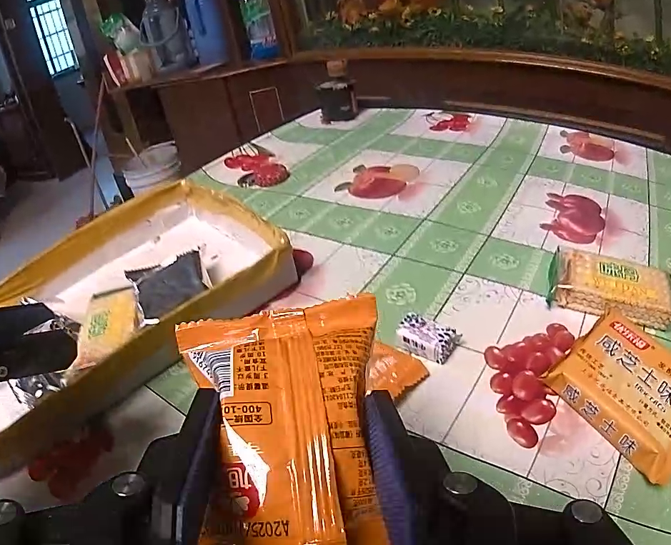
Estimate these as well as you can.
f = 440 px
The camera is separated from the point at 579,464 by 18.4 cm.
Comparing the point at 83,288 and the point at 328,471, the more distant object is the point at 83,288.
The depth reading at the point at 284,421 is 10.4 cm.
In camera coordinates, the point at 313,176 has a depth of 49.1 cm.
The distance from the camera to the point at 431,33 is 117.0 cm.
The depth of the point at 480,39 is 111.0 cm.
